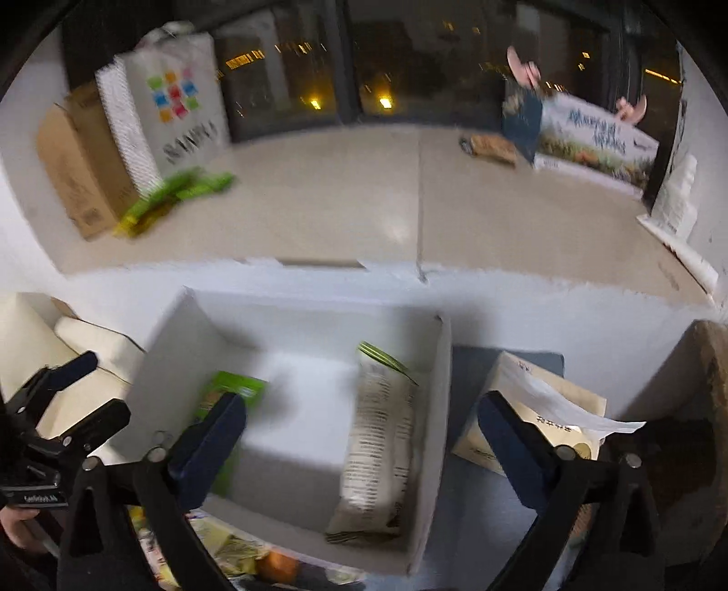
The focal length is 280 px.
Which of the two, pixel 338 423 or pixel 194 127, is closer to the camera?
pixel 338 423

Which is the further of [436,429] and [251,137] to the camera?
[251,137]

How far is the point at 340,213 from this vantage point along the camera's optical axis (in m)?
0.32

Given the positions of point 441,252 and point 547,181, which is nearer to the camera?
point 441,252

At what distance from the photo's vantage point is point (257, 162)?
0.51 m

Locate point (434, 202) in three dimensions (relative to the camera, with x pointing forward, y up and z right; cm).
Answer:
(32.0, 13.9, 9.3)

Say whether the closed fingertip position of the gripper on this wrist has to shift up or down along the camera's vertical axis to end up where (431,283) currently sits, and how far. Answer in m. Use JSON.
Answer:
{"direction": "up", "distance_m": 0.067}

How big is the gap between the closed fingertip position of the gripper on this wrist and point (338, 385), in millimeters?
195

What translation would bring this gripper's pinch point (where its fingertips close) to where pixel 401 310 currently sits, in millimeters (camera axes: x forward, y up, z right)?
(126, 41, 37)

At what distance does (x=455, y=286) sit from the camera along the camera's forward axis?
265 millimetres

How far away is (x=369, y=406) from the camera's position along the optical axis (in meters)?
0.26

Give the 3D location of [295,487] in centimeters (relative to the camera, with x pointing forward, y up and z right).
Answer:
(24.7, -17.9, -6.7)

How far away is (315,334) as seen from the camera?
310mm

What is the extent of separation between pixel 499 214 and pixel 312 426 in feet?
1.08

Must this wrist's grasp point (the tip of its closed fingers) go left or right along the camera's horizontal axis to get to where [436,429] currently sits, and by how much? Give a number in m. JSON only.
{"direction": "right", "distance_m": 0.052}

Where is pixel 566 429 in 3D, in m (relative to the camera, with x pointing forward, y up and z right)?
(0.176, -0.098, 0.177)

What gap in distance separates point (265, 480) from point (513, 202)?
1.489 ft

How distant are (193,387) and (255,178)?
1.216 ft

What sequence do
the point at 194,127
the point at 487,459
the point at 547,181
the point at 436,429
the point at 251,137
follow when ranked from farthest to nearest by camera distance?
the point at 251,137 > the point at 194,127 > the point at 547,181 > the point at 487,459 > the point at 436,429

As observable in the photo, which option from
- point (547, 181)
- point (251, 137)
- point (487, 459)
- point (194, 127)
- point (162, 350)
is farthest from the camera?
point (251, 137)

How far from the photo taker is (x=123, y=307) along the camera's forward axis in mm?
480

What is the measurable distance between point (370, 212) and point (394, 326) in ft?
0.47

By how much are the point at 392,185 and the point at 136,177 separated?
630mm

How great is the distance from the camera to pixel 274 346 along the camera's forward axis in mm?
348

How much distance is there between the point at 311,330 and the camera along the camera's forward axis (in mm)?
306

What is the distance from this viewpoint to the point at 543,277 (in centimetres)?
23.2

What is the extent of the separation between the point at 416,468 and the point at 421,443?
0.087 feet
